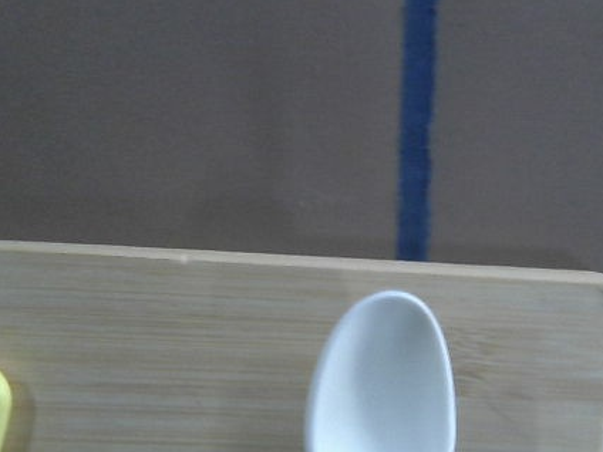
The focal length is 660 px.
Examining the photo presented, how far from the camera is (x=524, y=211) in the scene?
7.45 inches

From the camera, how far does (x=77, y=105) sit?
0.622 feet

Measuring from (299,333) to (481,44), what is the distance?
0.318ft

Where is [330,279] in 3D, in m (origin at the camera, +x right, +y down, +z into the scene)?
(0.008, 0.014, 0.176)

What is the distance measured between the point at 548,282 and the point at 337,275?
57mm

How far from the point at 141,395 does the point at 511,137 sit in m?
0.125

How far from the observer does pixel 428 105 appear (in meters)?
0.189

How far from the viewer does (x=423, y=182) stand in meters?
0.189

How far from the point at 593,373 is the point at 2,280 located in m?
0.159

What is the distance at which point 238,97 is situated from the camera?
0.189 metres

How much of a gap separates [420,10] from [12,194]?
0.412 feet

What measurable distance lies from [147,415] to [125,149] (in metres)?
0.073

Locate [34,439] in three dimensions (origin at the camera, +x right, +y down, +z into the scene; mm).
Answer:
(-70, 56, 175)

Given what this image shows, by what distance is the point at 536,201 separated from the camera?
189 mm

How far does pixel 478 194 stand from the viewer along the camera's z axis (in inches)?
7.45

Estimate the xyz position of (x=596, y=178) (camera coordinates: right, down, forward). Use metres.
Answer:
(0.086, -0.014, 0.189)

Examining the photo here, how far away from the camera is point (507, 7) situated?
18.9cm

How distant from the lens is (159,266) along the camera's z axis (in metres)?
0.176
